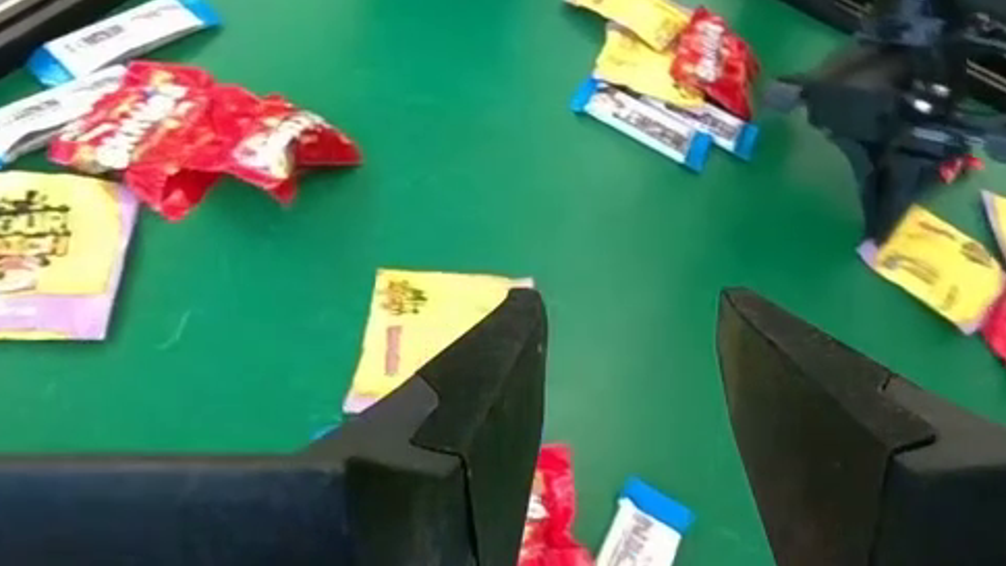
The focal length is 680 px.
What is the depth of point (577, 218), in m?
0.392
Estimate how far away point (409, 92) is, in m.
0.413
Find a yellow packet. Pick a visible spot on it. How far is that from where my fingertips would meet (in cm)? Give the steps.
Where the fingertips would meet: pixel (641, 323), depth: about 11.0 cm
Yellow packet: pixel (932, 260), depth: about 44.1 cm
Forward = object depth - fingertip depth = 44.1 - 11.0 = 33.1 cm
Right of the fingertips: about 22.3 cm
Down from the fingertips: about 1.7 cm
Straight-line distance = sqrt(forward^2 + right^2 + down^2) = sqrt(33.1^2 + 22.3^2 + 1.7^2) = 39.9 cm
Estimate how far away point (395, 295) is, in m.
0.327
